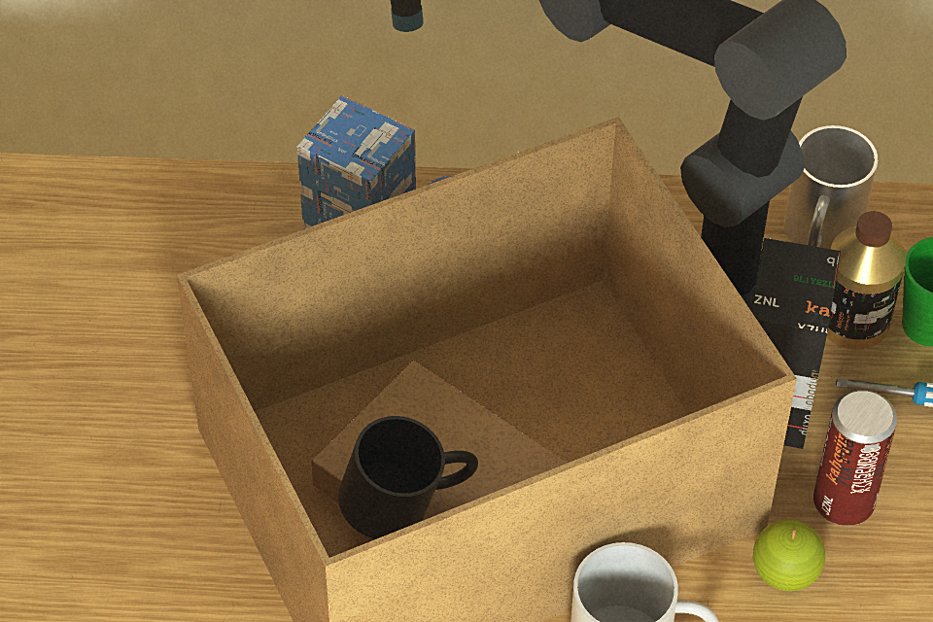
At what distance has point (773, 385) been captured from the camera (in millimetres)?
1903

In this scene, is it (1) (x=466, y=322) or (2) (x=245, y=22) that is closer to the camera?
(1) (x=466, y=322)

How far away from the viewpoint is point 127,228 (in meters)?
2.274

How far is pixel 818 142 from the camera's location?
223.8cm

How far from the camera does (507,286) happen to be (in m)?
2.177

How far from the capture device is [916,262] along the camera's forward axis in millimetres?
2177

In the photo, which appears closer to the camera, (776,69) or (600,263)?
(776,69)

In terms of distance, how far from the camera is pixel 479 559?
6.227 ft

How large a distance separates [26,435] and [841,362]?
723 millimetres

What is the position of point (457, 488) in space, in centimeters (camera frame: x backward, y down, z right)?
(-205.4, 14.9, -0.8)

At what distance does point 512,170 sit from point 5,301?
501mm

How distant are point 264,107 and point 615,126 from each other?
0.747 meters

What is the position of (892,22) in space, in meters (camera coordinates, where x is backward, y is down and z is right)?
(-2.580, -0.304, 0.449)

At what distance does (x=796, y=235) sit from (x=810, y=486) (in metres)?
0.267

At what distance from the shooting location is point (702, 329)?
6.711 ft

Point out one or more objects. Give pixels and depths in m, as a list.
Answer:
- can (854,457): 1.997 m
- bottle (866,282): 2.120 m

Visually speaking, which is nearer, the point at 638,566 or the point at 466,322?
the point at 638,566

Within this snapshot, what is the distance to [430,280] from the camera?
6.944 ft
